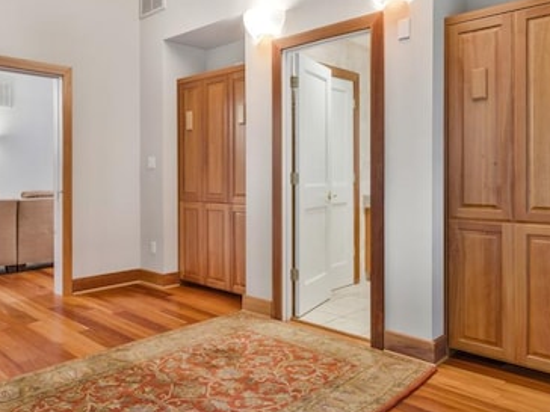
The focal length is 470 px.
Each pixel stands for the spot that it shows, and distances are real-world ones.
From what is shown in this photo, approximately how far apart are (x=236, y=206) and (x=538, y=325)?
2.37m

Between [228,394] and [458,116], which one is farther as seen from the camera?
[458,116]

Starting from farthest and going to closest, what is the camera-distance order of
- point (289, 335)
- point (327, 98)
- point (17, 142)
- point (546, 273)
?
point (17, 142), point (327, 98), point (289, 335), point (546, 273)

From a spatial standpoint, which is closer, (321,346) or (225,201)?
(321,346)

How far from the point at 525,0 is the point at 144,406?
288 cm

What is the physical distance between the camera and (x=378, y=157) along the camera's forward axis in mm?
3067

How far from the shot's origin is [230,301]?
4.26 m

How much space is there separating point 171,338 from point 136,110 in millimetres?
2538

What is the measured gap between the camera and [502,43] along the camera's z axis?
2766 mm

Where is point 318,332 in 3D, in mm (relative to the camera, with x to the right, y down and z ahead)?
(278, 874, 3411)

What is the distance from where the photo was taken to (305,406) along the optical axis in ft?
7.66

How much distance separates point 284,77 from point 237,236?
1494 mm

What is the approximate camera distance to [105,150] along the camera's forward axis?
446 centimetres

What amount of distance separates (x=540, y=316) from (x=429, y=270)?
58 centimetres

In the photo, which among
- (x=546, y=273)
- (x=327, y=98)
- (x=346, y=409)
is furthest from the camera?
(x=327, y=98)

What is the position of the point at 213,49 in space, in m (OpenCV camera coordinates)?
(-0.65, -1.65, 4.81)

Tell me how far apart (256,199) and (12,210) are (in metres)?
3.02

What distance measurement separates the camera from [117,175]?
15.1 feet

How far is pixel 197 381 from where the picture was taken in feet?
8.36

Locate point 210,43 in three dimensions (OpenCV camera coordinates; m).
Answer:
(-0.66, -1.64, 4.59)

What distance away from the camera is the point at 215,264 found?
4436 mm

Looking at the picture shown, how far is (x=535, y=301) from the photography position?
2.80 meters
